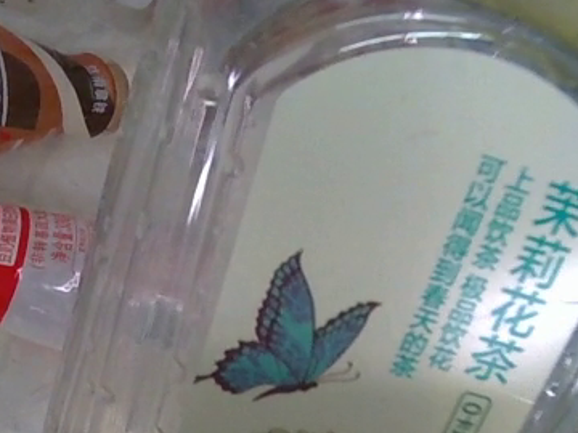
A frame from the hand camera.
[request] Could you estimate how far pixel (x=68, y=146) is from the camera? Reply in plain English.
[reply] It's about 29.0 centimeters away.
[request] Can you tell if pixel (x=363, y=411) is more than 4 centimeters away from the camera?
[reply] yes
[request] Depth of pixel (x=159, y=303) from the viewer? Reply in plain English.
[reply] 6.1 centimeters.
